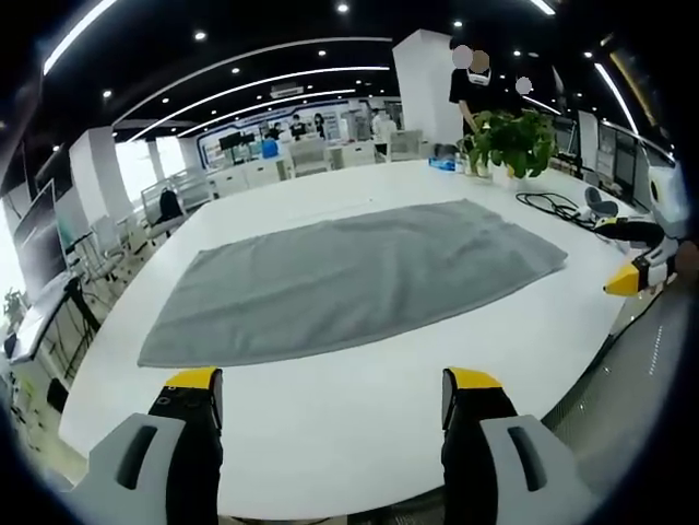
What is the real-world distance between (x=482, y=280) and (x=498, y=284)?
26mm

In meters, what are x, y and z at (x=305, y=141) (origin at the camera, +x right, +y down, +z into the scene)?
(-0.448, -1.503, 2.484)

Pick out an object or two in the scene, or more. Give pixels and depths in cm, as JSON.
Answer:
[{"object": "white counter", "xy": [360, 383], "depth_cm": 19.5}]

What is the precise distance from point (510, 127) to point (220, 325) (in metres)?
0.898

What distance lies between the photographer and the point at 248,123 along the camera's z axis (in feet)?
17.303

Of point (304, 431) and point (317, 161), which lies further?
point (317, 161)

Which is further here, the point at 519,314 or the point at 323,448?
the point at 519,314

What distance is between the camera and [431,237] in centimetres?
39.6

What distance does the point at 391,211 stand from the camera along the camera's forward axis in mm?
526

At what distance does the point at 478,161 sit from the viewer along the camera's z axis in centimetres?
66.5

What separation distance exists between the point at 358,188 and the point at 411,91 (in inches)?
133.67

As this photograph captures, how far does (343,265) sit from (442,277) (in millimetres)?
151

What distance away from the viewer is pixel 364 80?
4.895 m

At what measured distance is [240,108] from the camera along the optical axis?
5144 millimetres

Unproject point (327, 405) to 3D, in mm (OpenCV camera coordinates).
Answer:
(-14, 122, 179)

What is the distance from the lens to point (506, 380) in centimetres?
16.0

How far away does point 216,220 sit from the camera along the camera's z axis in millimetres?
715

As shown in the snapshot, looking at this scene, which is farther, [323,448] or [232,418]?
[232,418]
